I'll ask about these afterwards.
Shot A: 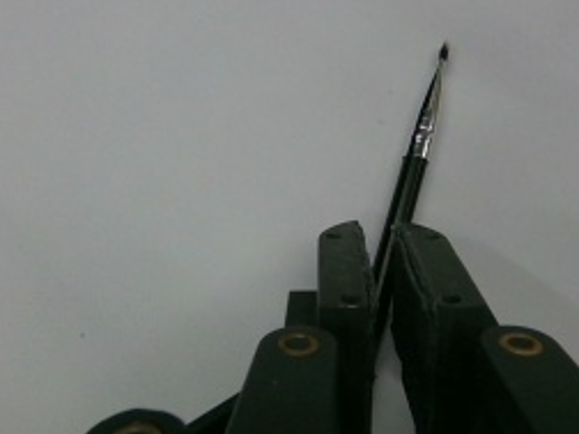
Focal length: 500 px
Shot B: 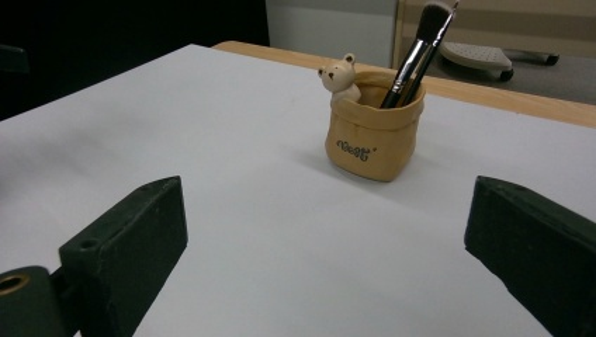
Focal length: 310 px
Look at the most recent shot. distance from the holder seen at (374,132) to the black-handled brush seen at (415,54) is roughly 8cm
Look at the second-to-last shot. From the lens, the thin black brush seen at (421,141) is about 12cm away.
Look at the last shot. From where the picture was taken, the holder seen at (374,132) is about 25cm away.
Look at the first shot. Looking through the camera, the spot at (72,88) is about 14cm away.
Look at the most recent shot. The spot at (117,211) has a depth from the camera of 7cm.
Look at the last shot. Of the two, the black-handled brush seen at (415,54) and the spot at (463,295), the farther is the black-handled brush seen at (415,54).
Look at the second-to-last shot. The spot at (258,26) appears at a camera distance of 14cm.
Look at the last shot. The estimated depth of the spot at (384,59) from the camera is 147cm.
